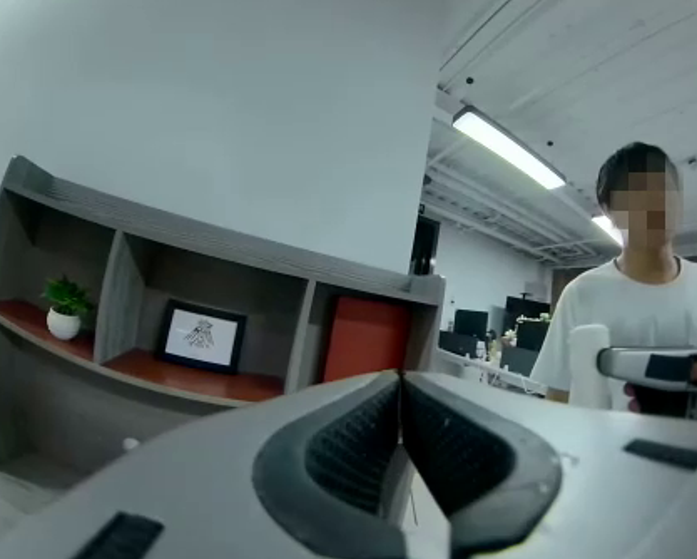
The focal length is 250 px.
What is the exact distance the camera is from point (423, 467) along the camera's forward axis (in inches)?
3.72

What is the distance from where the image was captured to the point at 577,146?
152.6 cm

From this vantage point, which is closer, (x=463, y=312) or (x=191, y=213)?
(x=191, y=213)

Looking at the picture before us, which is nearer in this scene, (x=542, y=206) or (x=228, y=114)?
(x=228, y=114)

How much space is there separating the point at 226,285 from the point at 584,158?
9.860 ft

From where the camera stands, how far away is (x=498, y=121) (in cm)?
164.9

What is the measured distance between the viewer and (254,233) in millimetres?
521

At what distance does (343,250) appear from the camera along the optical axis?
1.899 ft

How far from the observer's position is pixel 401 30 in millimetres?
635

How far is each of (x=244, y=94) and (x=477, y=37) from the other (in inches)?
62.17

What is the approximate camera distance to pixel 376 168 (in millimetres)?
604

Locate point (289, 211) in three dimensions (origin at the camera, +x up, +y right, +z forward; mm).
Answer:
(145, -130, 542)

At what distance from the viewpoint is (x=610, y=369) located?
0.139m

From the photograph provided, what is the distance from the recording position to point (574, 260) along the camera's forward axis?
357.7 cm

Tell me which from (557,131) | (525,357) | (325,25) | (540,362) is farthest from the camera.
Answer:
(525,357)

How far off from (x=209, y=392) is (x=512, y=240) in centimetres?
453.7

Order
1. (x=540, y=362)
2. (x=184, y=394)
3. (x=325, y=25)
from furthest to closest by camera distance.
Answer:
(x=325, y=25)
(x=540, y=362)
(x=184, y=394)

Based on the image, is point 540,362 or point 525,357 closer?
point 540,362

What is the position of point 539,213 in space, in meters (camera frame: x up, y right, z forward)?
(0.910, 2.717, 2.876)

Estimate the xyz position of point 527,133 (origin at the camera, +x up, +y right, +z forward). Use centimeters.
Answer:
(130.6, 156.9, 165.3)

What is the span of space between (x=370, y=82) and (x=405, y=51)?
24.4cm

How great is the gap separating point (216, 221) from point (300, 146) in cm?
25.1

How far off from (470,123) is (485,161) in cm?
116.6
